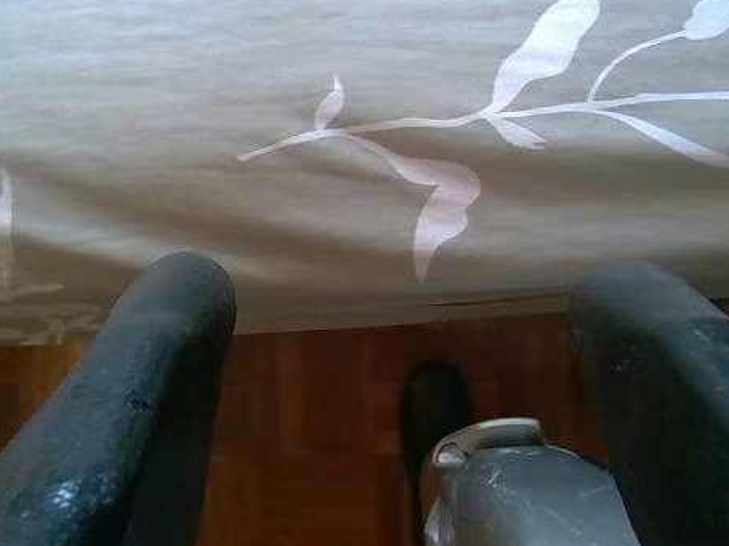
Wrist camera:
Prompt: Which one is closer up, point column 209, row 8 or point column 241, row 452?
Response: Point column 209, row 8.

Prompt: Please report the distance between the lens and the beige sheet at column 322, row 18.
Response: 23.2 cm.

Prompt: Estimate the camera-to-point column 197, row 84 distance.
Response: 23.5 cm.

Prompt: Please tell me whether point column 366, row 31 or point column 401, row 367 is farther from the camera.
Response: Point column 401, row 367.

